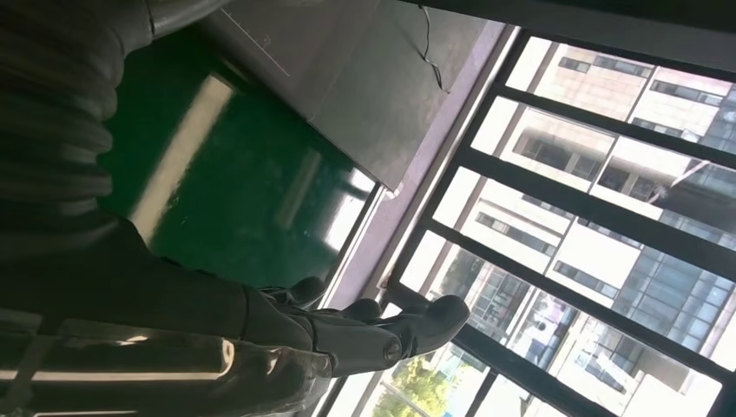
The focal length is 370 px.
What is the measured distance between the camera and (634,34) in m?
0.242

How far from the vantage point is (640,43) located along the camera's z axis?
0.246 metres

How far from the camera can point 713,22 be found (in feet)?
0.705
